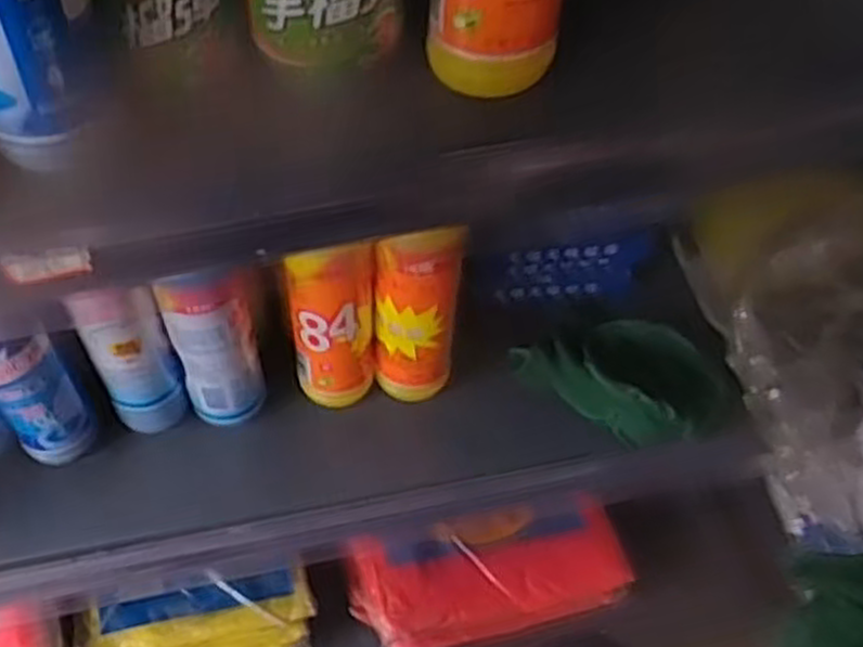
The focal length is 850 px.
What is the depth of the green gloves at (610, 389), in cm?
62.9
